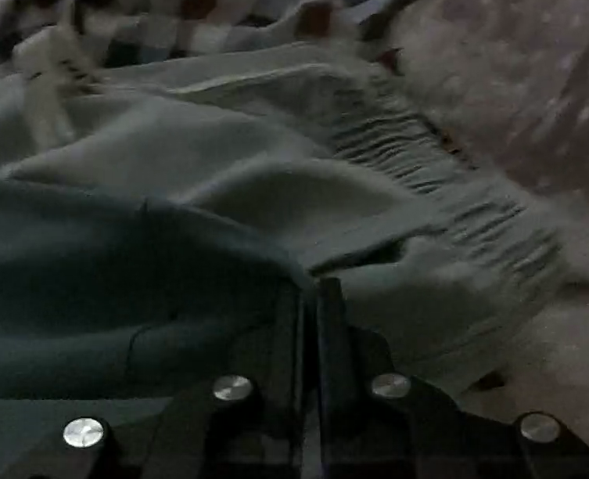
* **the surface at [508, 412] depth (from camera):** 0.209 metres
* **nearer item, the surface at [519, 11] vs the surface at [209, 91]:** the surface at [209, 91]
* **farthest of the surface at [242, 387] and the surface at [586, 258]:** the surface at [586, 258]
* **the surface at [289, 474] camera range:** 0.067 metres
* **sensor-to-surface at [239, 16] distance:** 0.307 metres
